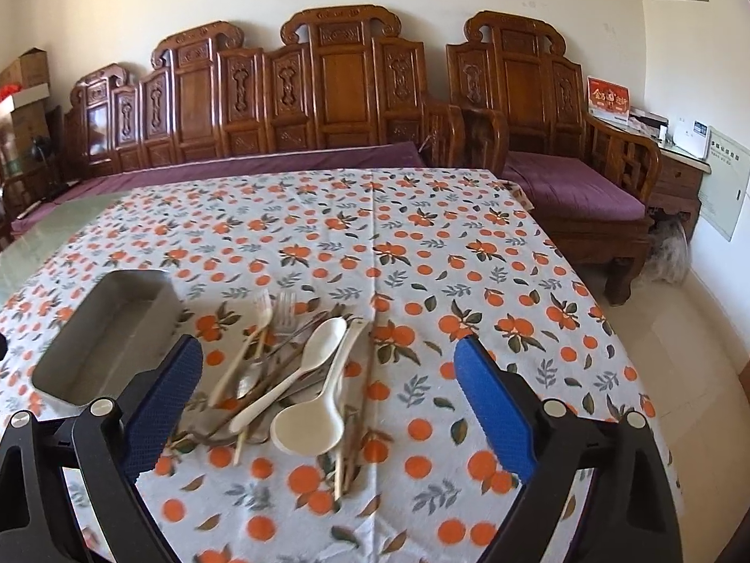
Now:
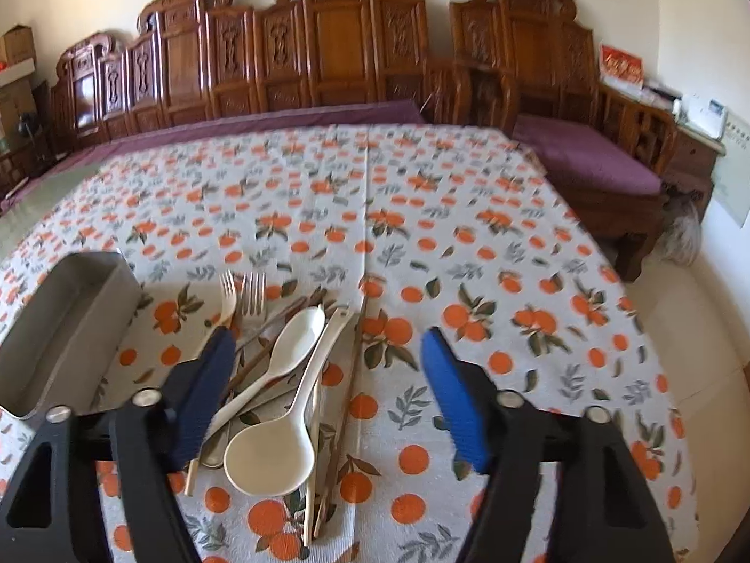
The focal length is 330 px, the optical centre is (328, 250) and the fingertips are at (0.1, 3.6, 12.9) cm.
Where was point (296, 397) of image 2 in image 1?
[325, 386]
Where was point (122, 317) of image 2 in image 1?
[167, 328]
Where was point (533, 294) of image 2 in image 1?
[513, 306]
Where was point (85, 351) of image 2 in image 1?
[138, 354]
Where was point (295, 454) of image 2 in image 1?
[328, 426]
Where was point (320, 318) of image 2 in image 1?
[342, 326]
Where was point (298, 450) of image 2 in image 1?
[330, 422]
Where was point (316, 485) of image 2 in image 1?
[343, 451]
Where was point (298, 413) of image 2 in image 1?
[328, 398]
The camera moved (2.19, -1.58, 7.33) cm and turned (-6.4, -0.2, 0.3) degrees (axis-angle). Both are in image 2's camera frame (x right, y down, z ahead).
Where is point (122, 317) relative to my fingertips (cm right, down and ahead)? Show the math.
Same point in image 1: (167, 328)
Lens distortion: too large to triangulate
Depth ~ 27.9 cm
Right of the camera ~ -20.6 cm
Down from the camera ~ 6.8 cm
Offset = (right, down, depth) - fingertips = (-20.6, 6.8, 27.9) - (0.1, 3.6, 12.9) = (-20.7, 3.2, 15.0) cm
Between the fingers? no
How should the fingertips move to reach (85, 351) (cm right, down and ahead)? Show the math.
Same point in image 1: (138, 354)
Lens distortion: too large to triangulate
Depth ~ 21.8 cm
Right of the camera ~ -21.1 cm
Down from the camera ~ 8.8 cm
Offset = (right, down, depth) - fingertips = (-21.1, 8.8, 21.8) - (0.1, 3.6, 12.9) = (-21.2, 5.2, 8.9) cm
Between the fingers? no
